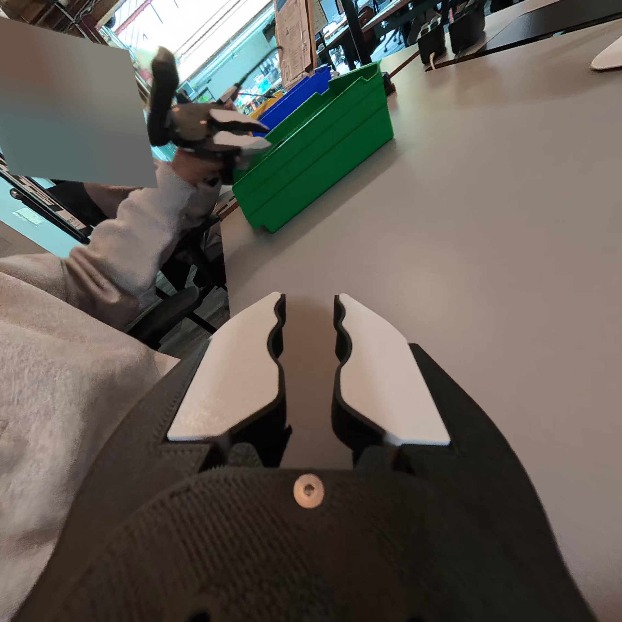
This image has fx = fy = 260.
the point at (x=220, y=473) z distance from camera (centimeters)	5.3
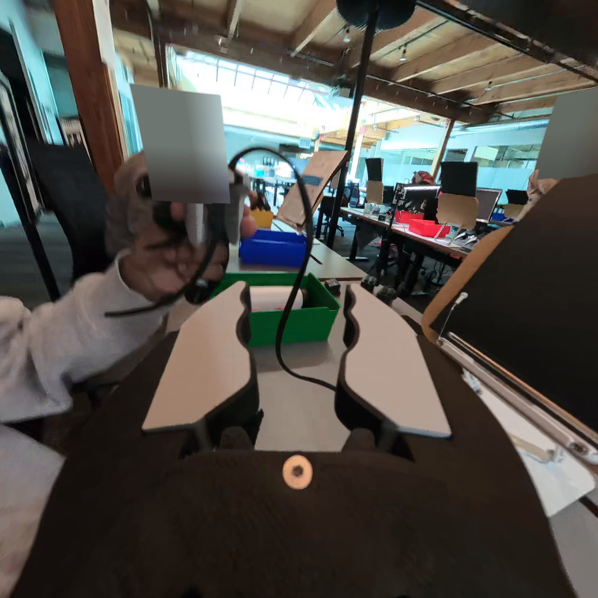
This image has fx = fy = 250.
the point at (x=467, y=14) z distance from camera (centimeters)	313.6
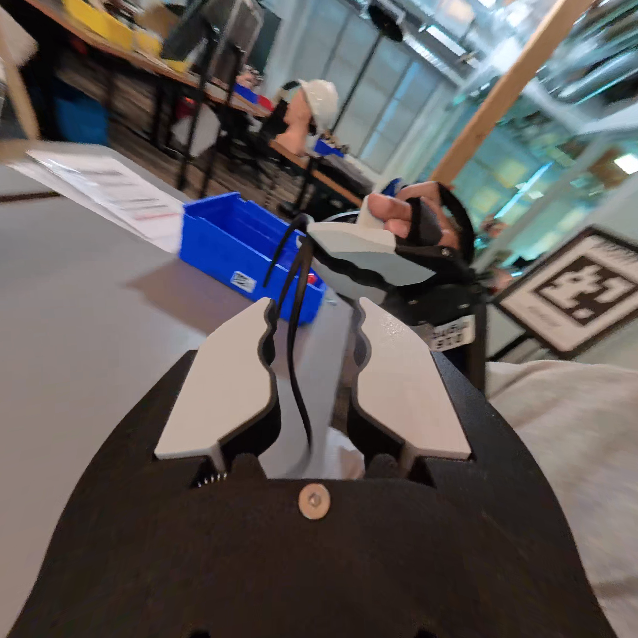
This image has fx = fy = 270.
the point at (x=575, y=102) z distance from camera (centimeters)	282.9
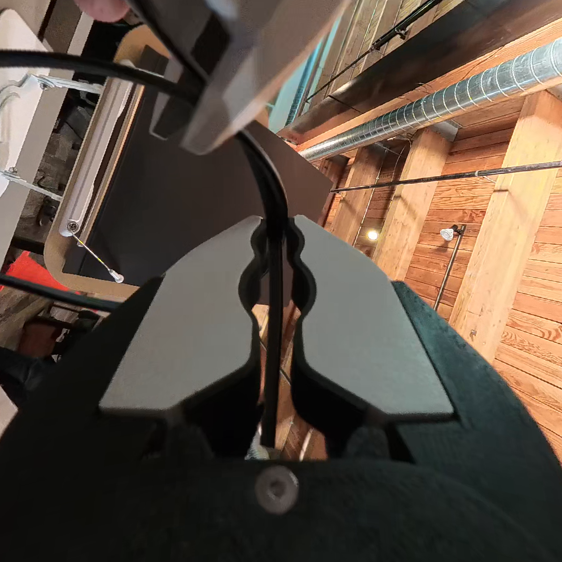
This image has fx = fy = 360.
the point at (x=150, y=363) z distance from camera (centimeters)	7.5
